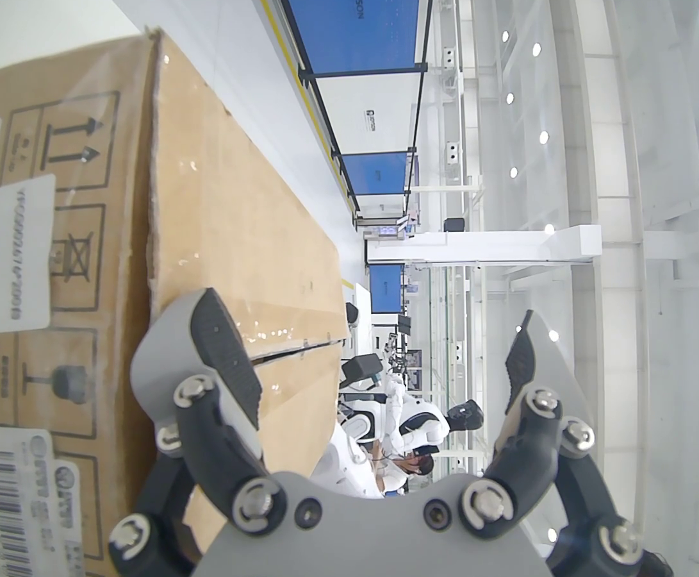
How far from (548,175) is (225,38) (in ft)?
16.37

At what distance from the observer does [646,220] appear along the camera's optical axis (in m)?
3.54

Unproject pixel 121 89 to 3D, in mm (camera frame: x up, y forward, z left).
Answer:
(63, 99, 73)

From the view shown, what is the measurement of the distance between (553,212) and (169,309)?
5.72m

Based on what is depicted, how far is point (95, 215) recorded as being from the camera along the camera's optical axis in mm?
96

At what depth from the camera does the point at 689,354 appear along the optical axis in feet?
9.58

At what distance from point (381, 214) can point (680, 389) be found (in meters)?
5.00

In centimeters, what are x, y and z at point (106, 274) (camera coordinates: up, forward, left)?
(0.4, 9.4, 7.2)

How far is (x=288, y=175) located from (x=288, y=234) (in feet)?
8.43

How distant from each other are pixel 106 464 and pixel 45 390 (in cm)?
3.0

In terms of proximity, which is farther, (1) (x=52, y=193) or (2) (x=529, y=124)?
(2) (x=529, y=124)

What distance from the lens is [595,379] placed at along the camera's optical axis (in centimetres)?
400.3

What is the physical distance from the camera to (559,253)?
425.5 cm

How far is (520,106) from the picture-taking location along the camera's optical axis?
207.02 inches

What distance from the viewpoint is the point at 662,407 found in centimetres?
321.2

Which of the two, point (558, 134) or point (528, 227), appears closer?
point (558, 134)

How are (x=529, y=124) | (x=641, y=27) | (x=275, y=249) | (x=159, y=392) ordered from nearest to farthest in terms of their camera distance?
(x=159, y=392), (x=275, y=249), (x=641, y=27), (x=529, y=124)

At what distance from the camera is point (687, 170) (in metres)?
2.89

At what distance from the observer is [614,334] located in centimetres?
367.8

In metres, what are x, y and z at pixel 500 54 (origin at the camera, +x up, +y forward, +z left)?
(4.358, 5.407, -2.769)

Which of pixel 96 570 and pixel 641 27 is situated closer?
pixel 96 570

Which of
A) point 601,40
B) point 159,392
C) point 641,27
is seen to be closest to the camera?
point 159,392

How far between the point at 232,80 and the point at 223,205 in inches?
78.20
